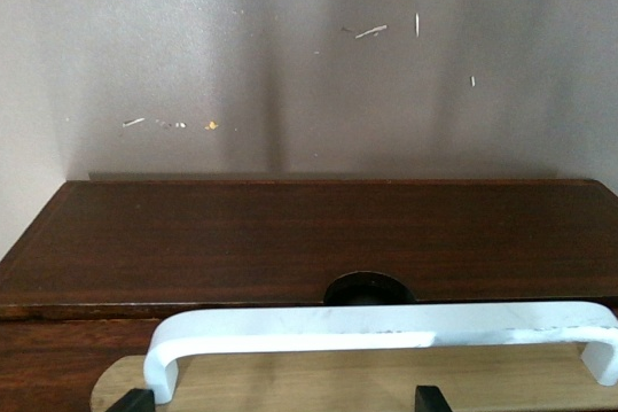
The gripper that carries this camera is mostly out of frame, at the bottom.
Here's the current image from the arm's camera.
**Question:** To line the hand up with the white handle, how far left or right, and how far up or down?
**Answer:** Right 40 millimeters, then up 34 millimeters.

